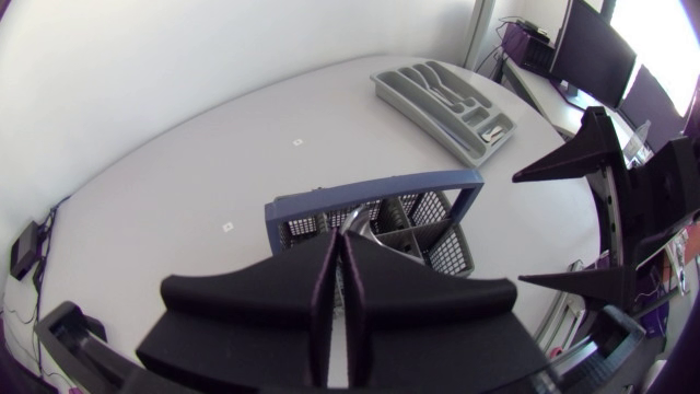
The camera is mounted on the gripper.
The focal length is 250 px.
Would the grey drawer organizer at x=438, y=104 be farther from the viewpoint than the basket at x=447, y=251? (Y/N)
Y

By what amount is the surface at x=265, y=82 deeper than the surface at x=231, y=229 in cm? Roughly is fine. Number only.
28

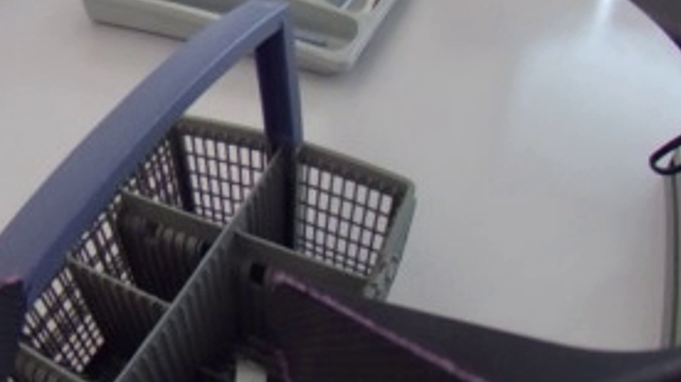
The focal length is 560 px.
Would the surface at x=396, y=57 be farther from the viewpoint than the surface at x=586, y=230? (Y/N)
Y

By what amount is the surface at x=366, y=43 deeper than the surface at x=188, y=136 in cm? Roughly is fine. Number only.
23

